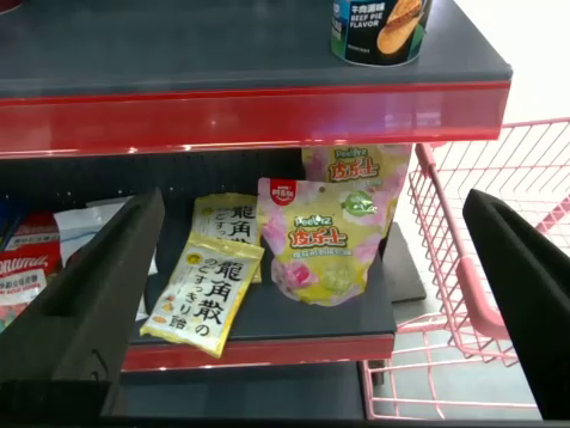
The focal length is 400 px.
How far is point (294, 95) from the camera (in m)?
0.265
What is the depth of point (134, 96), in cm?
26.4
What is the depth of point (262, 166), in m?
0.709
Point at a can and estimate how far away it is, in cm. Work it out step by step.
Position in the image: (377, 25)
Edge pixels: (331, 32), (424, 32)
Apparent size = 424 - 331 = 93 px
True size: about 6.2 cm
Distance = focal length * true size / apparent size = 400 * 6.2 / 93 = 26.7 cm
